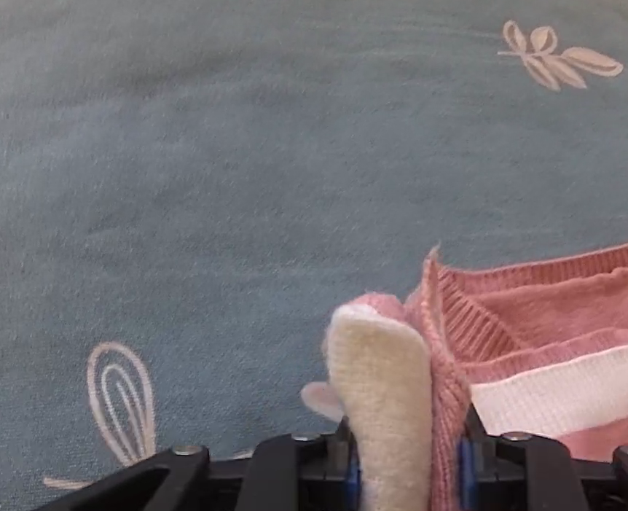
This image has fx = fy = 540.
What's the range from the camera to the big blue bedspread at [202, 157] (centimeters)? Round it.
Roughly 28 cm from the viewpoint.
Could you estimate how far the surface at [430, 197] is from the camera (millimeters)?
Somewhere near 290 mm.
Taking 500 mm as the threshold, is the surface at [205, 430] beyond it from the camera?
no
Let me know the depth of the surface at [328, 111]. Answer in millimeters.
Its depth is about 308 mm.
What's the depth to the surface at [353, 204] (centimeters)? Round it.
28 cm or so.
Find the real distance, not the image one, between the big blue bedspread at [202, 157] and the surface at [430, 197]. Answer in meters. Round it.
Approximately 0.12 m.
